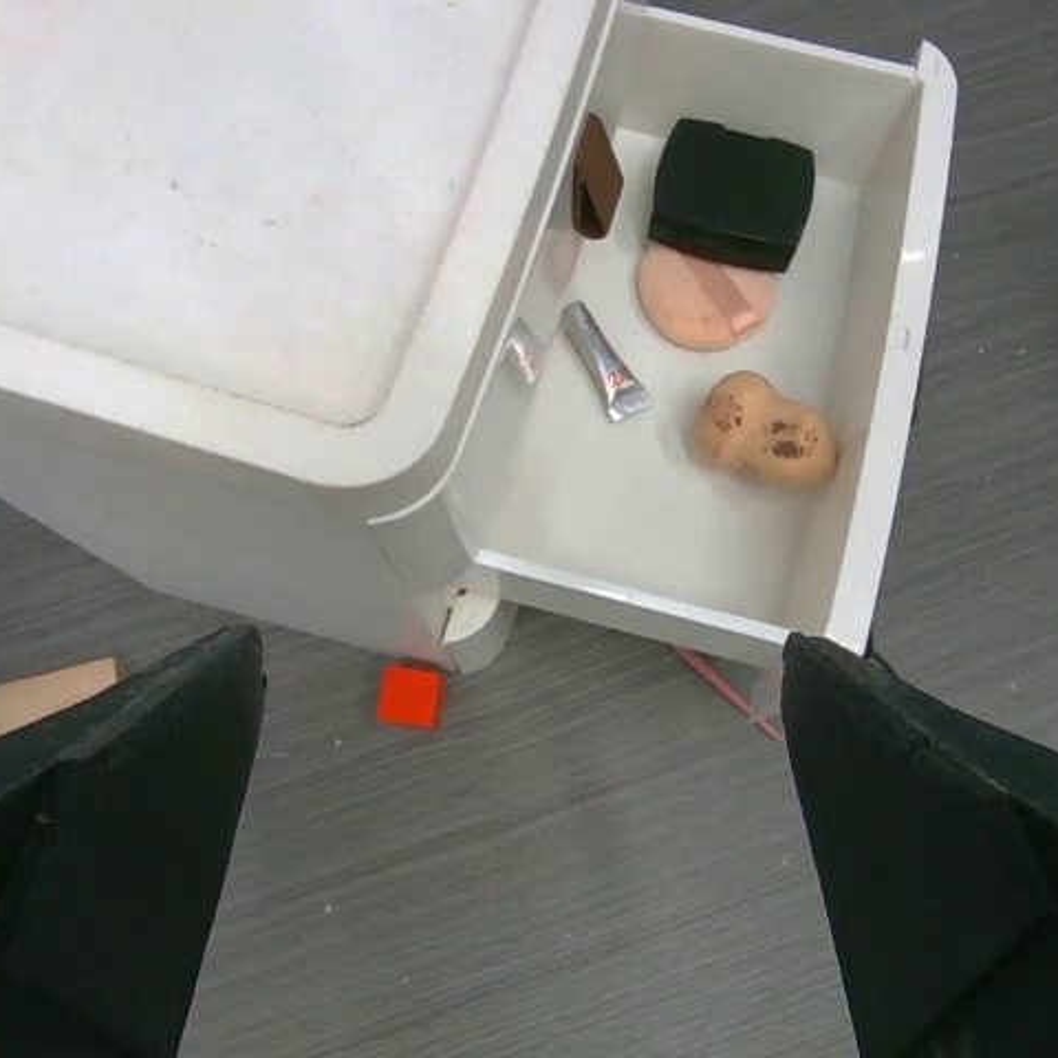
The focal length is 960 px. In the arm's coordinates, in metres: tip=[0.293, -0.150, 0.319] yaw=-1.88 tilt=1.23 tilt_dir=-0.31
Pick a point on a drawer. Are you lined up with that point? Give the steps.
Drawer: pixel (635, 541)
Where the gripper would land if it went straight down: (538, 805)
Gap right in the picture ≈ 0.041 m
Gap up in the picture ≈ 0.096 m
Picture right, in the arm's axes = (cos(yaw), sin(yaw)) = (cos(-1.88), sin(-1.88)) = (-0.304, -0.953)
Picture up, in the arm's axes = (-sin(yaw), cos(yaw)) = (0.953, -0.304)
Move = gap right × picture right + gap up × picture up = 0.041 × (-0.304, -0.953) + 0.096 × (0.953, -0.304) = (0.079, -0.068) m
New position = tip + move = (0.293, -0.150) + (0.079, -0.068) = (0.372, -0.218) m
Distance to move = √(0.079² + (-0.068)²) = 0.104 m
Lined up (within 0.02 m)? 0.104 ≥ 0.02, so no
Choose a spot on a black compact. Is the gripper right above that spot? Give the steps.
Black compact: pixel (732, 186)
Where the gripper would land if it went straight down: (538, 805)
Gap right in the picture ≈ 0.084 m
Gap up in the picture ≈ 0.240 m
Picture right, in the arm's axes = (cos(yaw), sin(yaw)) = (cos(-1.88), sin(-1.88)) = (-0.304, -0.953)
Picture up, in the arm's axes = (-sin(yaw), cos(yaw)) = (0.953, -0.304)
Move = gap right × picture right + gap up × picture up = 0.084 × (-0.304, -0.953) + 0.240 × (0.953, -0.304) = (0.203, -0.153) m
New position = tip + move = (0.293, -0.150) + (0.203, -0.153) = (0.496, -0.303) m
Distance to move = √(0.203² + (-0.153)²) = 0.254 m
Lined up (within 0.02 m)? 0.254 ≥ 0.02, so no
